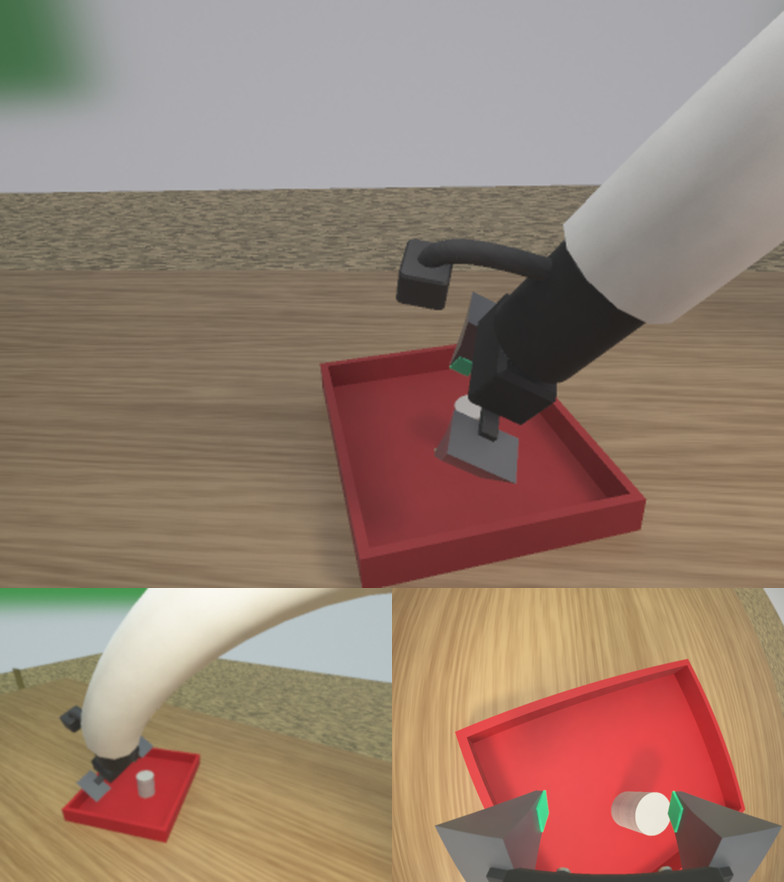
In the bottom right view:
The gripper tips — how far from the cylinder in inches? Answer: 2.1 inches
